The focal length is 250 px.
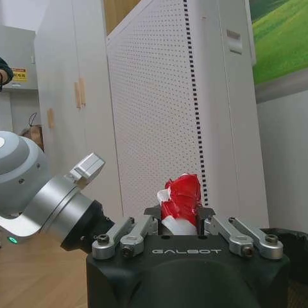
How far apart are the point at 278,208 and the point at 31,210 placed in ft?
3.452

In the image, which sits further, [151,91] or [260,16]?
[260,16]

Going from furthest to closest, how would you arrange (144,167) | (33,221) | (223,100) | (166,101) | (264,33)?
(264,33), (144,167), (166,101), (223,100), (33,221)

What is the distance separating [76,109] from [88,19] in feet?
1.764

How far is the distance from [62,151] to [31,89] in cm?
127.7

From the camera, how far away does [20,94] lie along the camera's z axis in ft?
9.294

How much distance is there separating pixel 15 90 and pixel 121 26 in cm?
220.5

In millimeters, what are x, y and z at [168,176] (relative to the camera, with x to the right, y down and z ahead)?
(47, 74, 840)

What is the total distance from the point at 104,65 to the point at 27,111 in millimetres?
2000

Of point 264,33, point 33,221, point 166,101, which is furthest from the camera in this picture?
point 264,33

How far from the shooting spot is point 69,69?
5.488ft

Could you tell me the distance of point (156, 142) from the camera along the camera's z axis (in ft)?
2.878

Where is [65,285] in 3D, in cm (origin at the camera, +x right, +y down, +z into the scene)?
(-36.2, 53.9, 103.1)

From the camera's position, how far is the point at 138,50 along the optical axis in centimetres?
92.3

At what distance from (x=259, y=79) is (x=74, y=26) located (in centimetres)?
112.8

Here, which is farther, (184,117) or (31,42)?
(31,42)

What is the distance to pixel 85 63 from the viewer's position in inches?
56.27

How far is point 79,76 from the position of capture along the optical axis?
152.4 cm

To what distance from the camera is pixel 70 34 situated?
1.605 m

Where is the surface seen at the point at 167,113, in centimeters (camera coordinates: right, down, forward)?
(4.4, -13.2, 81.7)

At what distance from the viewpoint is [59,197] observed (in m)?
0.296

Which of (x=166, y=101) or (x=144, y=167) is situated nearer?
(x=166, y=101)

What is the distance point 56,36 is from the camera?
6.098 feet
